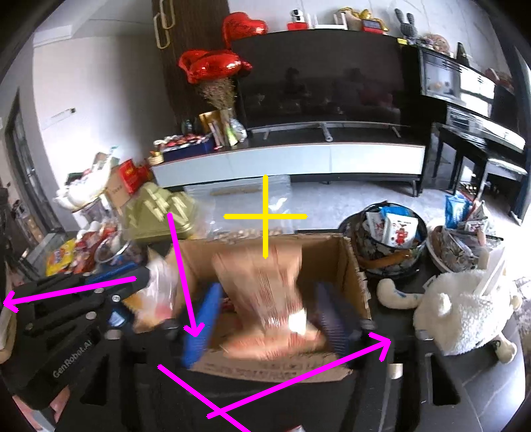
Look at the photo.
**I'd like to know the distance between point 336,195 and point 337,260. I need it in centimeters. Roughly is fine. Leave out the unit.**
115

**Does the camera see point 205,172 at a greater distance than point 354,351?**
Yes

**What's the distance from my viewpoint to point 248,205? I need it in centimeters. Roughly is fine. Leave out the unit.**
37

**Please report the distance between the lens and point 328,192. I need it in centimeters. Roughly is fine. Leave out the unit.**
136

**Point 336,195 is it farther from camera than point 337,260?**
Yes

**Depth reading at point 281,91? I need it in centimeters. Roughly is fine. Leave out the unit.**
118

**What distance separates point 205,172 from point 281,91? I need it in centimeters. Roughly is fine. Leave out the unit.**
78

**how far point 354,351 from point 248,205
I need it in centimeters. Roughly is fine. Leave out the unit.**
33

